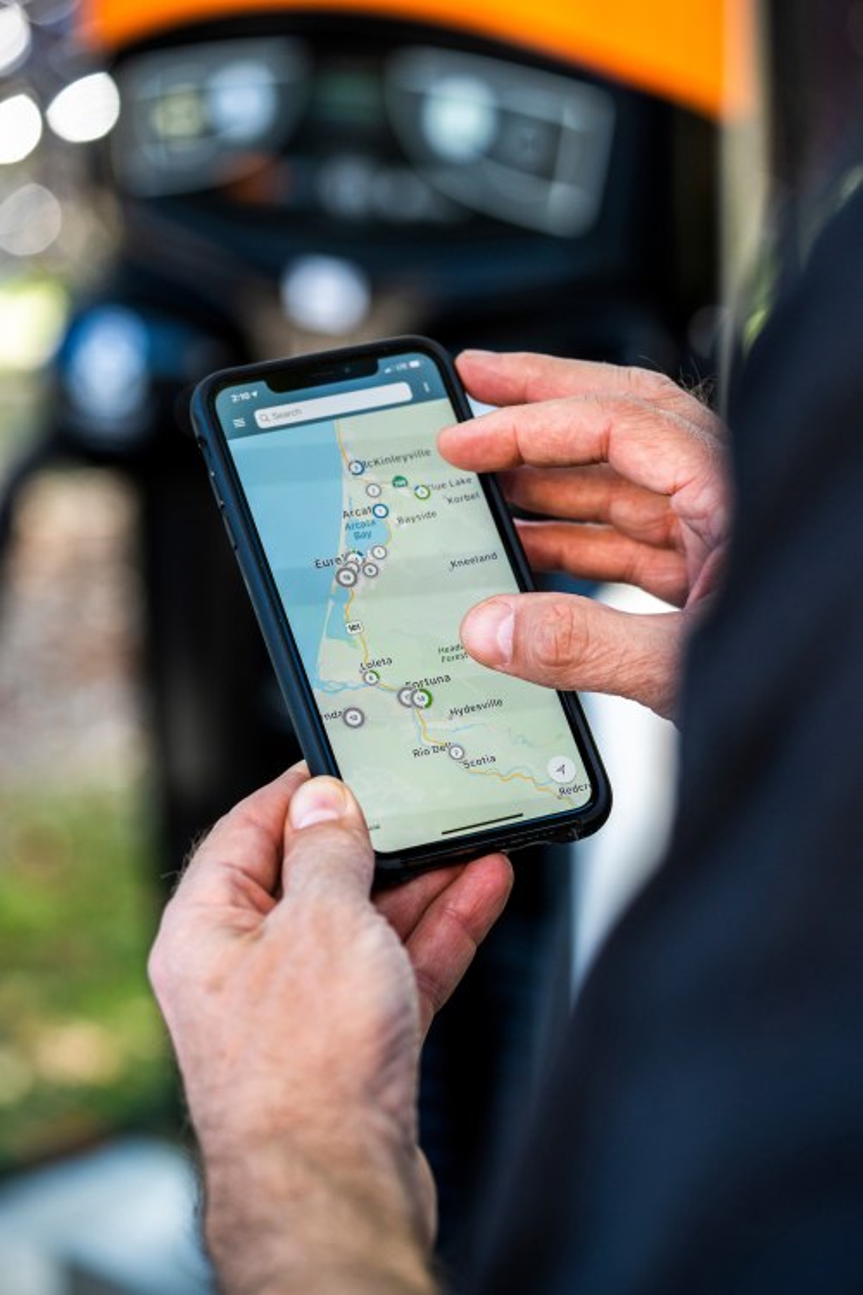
Edge to edge, the smartphone spans 7.3 cm.
Lengthwise, the smartphone comes in at around 14.2 cm.
Width-wise, the black phone case comes in at 7.3 cm.
Along its longest axis, the black phone case measures 14.7 cm.
